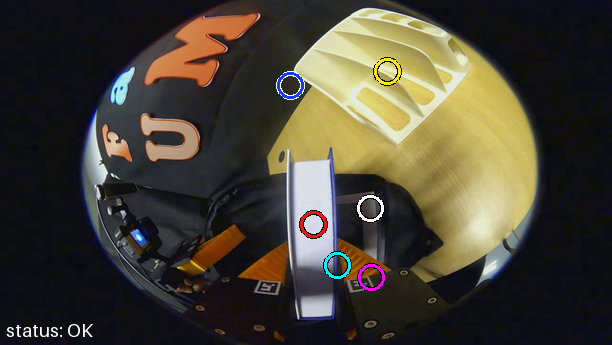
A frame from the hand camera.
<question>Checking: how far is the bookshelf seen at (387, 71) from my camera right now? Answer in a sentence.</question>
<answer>Its depth is about 23.5 cm.</answer>
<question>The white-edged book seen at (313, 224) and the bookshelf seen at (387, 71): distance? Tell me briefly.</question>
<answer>Approximately 38.3 cm.</answer>
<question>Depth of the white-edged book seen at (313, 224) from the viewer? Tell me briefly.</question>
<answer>Depth: 11.0 cm.</answer>
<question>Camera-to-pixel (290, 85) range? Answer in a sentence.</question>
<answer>It's about 48.2 cm away.</answer>
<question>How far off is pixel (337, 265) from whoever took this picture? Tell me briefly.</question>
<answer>Looks like 9.8 cm.</answer>
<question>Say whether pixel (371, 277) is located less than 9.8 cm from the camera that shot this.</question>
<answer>yes</answer>
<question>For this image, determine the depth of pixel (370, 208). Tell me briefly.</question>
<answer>Roughly 24.3 cm from the viewpoint.</answer>
